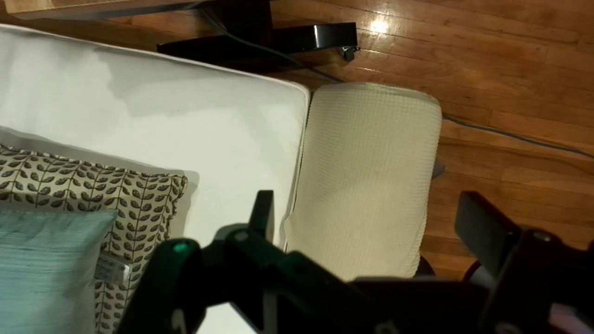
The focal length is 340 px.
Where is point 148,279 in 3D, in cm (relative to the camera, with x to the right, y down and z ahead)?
(-4.1, 3.1, 9.4)

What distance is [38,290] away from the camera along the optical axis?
1.656ft

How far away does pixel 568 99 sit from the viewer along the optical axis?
108.9cm

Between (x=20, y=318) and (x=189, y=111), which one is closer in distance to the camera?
(x=20, y=318)

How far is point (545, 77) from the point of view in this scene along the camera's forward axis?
1.072 m

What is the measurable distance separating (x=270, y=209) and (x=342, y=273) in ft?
1.779

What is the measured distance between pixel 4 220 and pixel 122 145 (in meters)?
0.254

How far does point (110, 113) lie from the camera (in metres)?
0.724

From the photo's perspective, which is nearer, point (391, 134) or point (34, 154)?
point (391, 134)

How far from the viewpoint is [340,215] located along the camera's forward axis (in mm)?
644

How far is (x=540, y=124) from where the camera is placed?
110.0 centimetres

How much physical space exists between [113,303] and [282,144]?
46.4cm

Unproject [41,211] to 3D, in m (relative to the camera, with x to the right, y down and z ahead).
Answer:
(-0.421, 0.071, 0.556)

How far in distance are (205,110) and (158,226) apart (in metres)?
0.260

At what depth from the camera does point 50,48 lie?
0.699 m

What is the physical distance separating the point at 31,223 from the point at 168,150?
27.8cm

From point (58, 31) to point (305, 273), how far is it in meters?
0.950

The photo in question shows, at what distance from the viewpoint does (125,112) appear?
726mm

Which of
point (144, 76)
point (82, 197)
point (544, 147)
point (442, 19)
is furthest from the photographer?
point (544, 147)

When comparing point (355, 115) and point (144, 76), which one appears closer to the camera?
point (355, 115)

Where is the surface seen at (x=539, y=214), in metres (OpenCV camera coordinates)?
(0.831, 0.158, 1.183)

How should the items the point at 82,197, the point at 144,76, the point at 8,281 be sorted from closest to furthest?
the point at 8,281 < the point at 82,197 < the point at 144,76

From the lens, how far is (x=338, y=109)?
0.645 m
